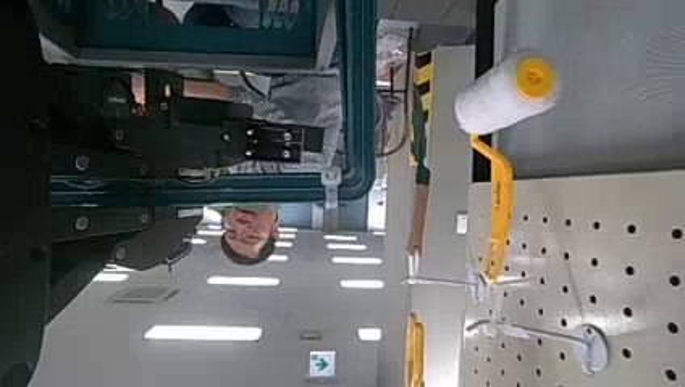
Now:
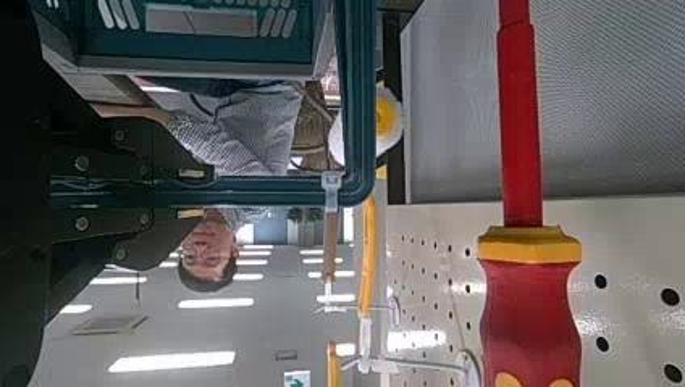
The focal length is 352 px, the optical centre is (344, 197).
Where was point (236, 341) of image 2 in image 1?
[262, 318]
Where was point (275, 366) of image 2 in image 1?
[300, 345]
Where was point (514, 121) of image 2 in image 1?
moved
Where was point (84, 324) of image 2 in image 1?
[121, 293]
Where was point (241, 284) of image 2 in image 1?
[267, 264]
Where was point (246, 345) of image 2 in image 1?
[271, 323]
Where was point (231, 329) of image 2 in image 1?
[258, 307]
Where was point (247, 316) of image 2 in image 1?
[273, 296]
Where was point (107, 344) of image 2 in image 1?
[141, 312]
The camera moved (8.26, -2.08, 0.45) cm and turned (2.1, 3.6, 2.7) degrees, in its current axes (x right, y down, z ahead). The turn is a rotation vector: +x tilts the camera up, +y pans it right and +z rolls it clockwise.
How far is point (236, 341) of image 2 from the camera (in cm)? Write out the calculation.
Same point in image 1: (262, 318)
Lens distortion: small
With the camera's turn undone = (262, 318) rotated by (-2.1, -3.6, -2.7) degrees = (243, 339)
Disparity in x = 243 − 236 = 7 px, too small to triangulate
Depth by eye ≈ 392.2 cm
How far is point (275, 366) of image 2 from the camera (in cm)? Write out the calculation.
Same point in image 1: (300, 345)
Lens distortion: small
With the camera's turn undone = (300, 345) rotated by (-2.1, -3.6, -2.7) degrees = (284, 364)
Disparity in x = 284 − 275 = 9 px, too small to triangulate
Depth by eye ≈ 357.4 cm
